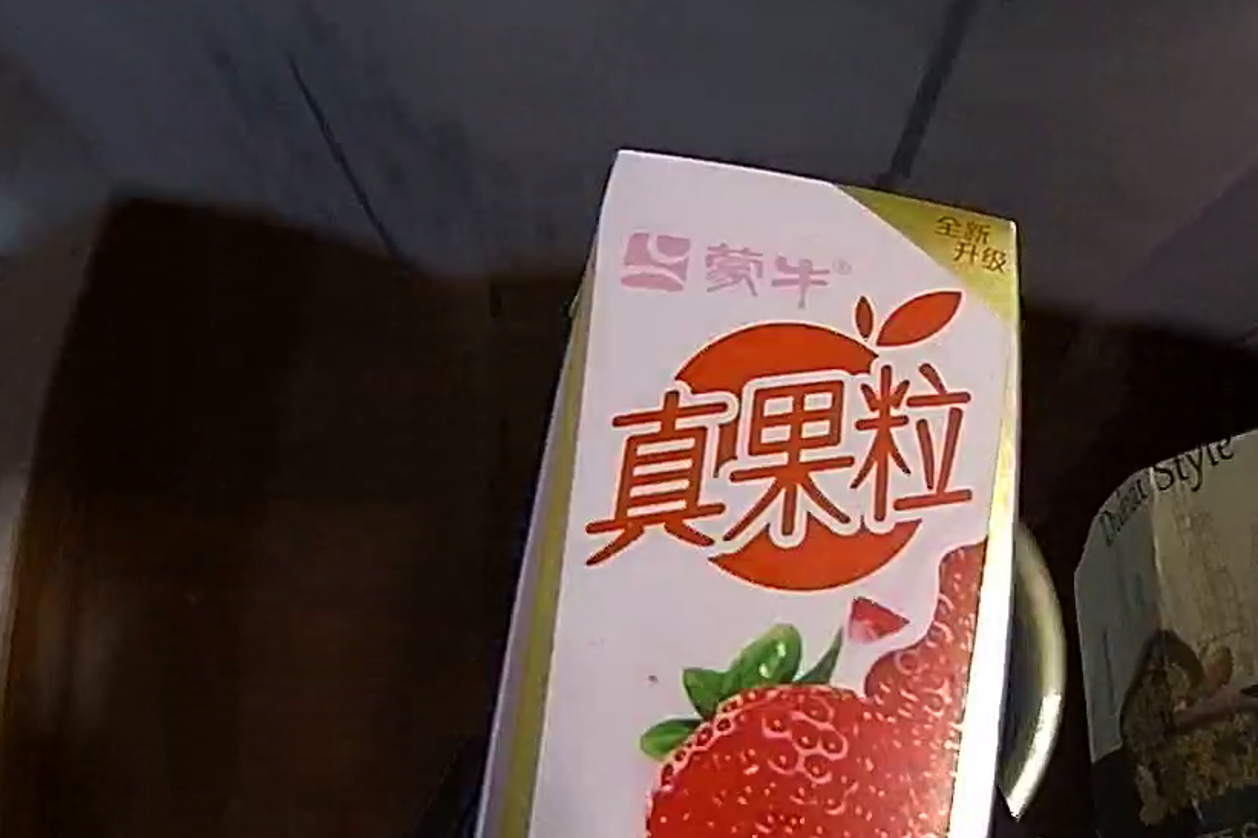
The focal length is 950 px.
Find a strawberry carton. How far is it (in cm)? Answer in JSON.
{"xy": [736, 811], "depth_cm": 8.5}
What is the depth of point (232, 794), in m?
0.59
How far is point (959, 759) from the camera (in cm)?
8.9
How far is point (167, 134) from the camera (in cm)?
14.4
